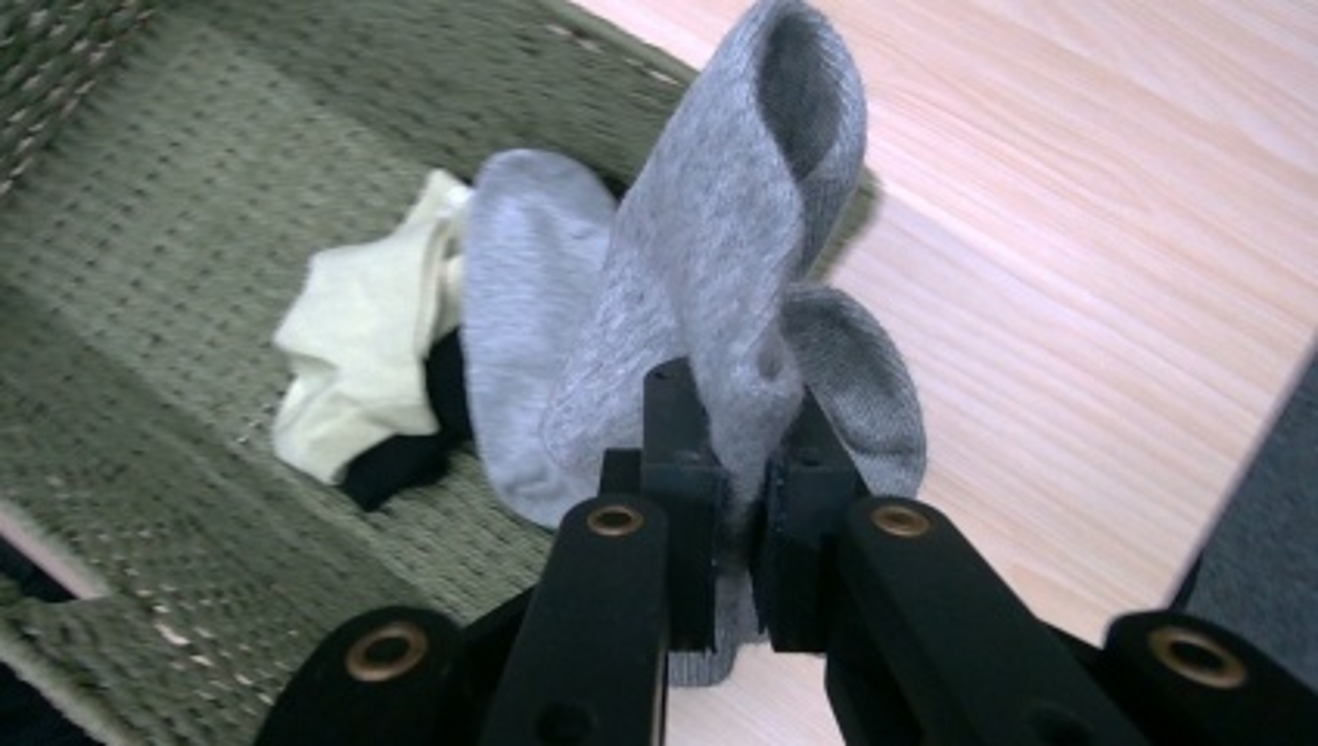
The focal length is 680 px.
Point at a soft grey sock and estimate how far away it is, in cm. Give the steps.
Position in the image: (542, 203)
Opposite edges: (520, 509), (544, 153)
Size in pixels = √((544 − 520)² + (509 − 153)²) = 357 px
Real size ≈ 14.9 cm
Depth = focal length × real size ÷ size in pixels = 680 × 14.9 ÷ 357 = 28.4 cm
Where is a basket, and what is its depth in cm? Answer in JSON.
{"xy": [231, 128], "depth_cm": 34.4}
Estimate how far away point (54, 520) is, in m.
0.26
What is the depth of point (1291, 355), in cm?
29.2
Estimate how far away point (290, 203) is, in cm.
33.6
